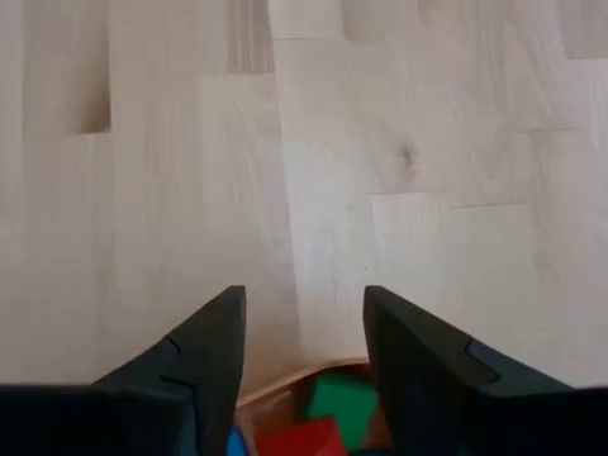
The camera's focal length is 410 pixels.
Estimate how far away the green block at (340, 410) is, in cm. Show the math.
Real size ≈ 3.0 cm
Edges: (311, 400), (371, 421)
Size in pixels = √((371 - 311)² + (421 - 400)²) = 64 px
Depth = focal length · real size / size in pixels = 410 · 3.0 / 64 = 19.2 cm
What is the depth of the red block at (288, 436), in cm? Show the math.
Real size ≈ 3.8 cm
Edges: (256, 436), (338, 436)
Size in pixels = 338 - 256 = 82 px
Depth = focal length · real size / size in pixels = 410 · 3.8 / 82 = 19.0 cm
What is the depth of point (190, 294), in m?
0.213
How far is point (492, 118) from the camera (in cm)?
24.5
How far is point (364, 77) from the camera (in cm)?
24.2
